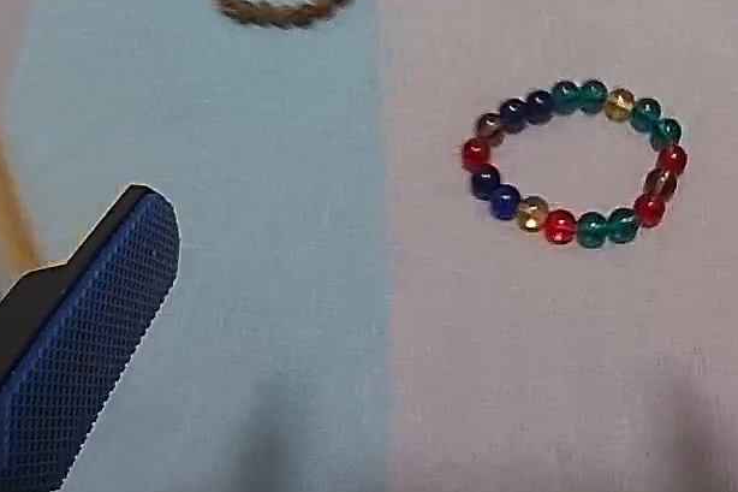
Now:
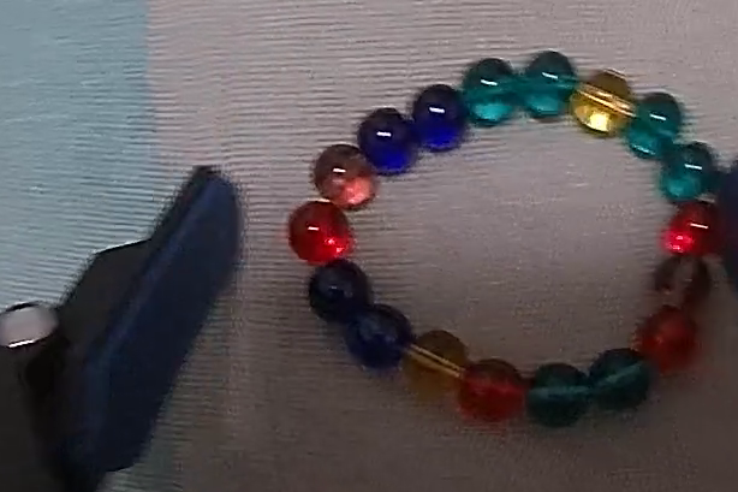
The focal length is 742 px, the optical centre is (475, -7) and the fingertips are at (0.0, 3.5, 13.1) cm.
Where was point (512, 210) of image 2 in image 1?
[572, 147]
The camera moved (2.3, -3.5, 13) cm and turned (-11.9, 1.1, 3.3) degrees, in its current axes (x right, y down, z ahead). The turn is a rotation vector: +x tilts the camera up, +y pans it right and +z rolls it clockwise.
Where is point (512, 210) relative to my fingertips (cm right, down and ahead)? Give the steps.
Same point in image 1: (572, 147)
Lens distortion: small
With the camera's turn undone = (572, 147) rotated by (11.9, -1.1, -3.3) degrees = (560, -15)
Parallax in y = -15 - 210 = -225 px
Pixels from centre = -15 - (-7) = -8 px
Depth = (focal length · move down - pixels from centre · move ahead) / parallax = (742 · (-3.5) - (-8) · 13) / (-225) = (-2597 - (-104)) / (-225) = -2493 / (-225) = 11.1 cm
Right of the camera = (x - centre x) · depth / focal length = (512 - 475) · 11.1 / 742 = 0.6 cm
Down from the camera = (y - centre y) · depth / focal length = (210 - (-7)) · 11.1 / 742 = 3.2 cm
Offset = (right, down, depth) - fingertips = (0.6, 3.2, 11.1) - (0.0, 3.5, 13.1) = (0.6, -0.3, -2.0) cm
Would closing now pinch that exact spot? yes
